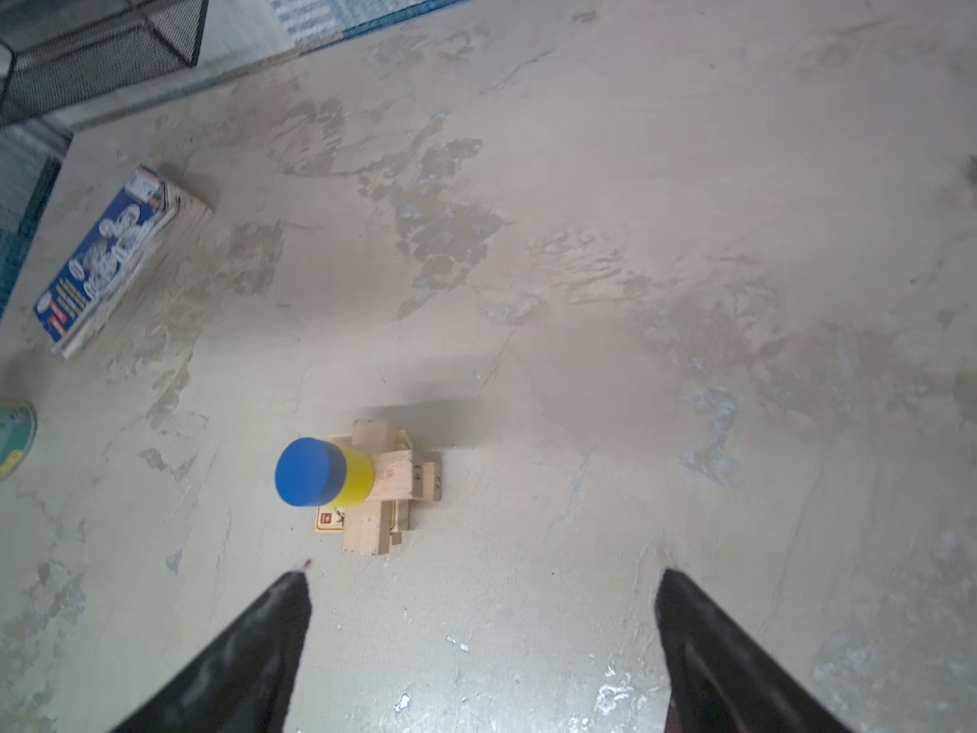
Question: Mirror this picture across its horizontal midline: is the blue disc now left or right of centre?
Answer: left

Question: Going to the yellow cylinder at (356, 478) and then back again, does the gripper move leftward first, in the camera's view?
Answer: yes

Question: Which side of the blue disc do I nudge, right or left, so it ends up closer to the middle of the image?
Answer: left

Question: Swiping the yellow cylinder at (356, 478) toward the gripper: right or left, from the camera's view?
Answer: right

